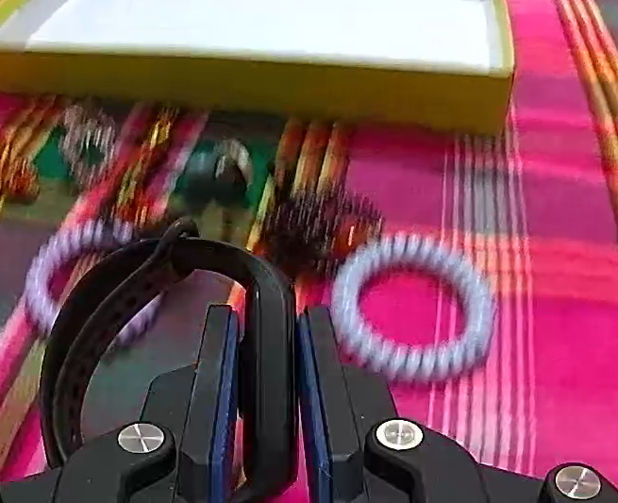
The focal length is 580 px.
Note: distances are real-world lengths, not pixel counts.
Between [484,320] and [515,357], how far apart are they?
1.6 centimetres

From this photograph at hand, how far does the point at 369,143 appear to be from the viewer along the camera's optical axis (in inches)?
9.38

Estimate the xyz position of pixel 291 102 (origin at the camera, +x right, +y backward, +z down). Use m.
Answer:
(-0.007, -0.244, -0.064)

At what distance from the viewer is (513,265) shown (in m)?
0.20

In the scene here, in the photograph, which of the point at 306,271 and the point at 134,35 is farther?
the point at 134,35

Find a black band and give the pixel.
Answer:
(115,300)

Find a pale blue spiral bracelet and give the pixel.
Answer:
(411, 318)

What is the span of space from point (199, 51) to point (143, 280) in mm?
139

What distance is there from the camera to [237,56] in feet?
0.74

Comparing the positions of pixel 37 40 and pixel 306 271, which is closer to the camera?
pixel 306 271

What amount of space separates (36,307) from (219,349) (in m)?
0.11

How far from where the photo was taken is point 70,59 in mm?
246

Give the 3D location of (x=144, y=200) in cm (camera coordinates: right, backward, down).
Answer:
(-6.5, -22.3, -2.0)

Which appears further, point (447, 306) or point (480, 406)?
point (447, 306)

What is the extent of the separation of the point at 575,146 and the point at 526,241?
0.201 feet

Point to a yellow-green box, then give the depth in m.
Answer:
[238, 98], 0.248 m

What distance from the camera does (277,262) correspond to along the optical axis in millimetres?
203

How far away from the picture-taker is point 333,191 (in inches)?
8.11

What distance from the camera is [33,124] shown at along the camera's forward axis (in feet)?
0.84

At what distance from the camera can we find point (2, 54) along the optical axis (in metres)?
0.25
